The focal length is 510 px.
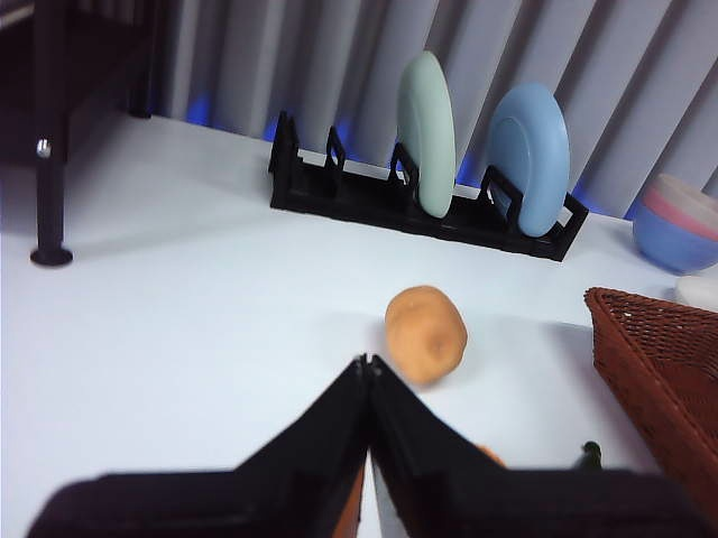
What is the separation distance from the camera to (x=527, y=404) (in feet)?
1.383

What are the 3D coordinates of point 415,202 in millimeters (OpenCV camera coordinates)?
(59, -84, 628)

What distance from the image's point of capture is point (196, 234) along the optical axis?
0.488 metres

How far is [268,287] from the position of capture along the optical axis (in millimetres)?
452

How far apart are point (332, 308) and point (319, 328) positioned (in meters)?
0.034

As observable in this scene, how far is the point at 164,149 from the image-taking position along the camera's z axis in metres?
0.625

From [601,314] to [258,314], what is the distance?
1.000ft

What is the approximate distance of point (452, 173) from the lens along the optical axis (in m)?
0.585

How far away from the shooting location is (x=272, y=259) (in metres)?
0.490

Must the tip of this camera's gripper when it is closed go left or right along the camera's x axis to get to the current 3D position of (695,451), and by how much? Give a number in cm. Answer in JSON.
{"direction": "right", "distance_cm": 21.9}

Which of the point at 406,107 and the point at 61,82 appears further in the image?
the point at 406,107

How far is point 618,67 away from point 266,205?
606mm

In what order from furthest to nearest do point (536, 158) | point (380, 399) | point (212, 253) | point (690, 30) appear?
point (690, 30)
point (536, 158)
point (212, 253)
point (380, 399)

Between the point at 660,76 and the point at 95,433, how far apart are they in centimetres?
92.2

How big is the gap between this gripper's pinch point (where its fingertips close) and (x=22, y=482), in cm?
22.3

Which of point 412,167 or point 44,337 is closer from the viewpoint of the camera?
point 44,337

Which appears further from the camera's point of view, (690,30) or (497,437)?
(690,30)

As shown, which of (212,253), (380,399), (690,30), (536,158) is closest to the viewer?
(380,399)

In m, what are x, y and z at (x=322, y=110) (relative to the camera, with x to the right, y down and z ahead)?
(-0.068, -0.241, 0.769)

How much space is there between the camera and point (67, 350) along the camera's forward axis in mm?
328

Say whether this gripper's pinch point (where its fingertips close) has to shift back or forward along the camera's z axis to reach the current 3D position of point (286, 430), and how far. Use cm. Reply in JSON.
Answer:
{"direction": "back", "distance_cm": 4.2}

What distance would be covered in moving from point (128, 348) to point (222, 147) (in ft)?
1.330

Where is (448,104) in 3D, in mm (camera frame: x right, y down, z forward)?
(86, -176, 543)

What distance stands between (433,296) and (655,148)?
70.9cm

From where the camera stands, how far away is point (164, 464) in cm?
28.3

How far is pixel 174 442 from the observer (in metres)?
0.296

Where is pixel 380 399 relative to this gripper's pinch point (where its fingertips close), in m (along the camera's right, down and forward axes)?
(0.003, -0.001, -0.030)
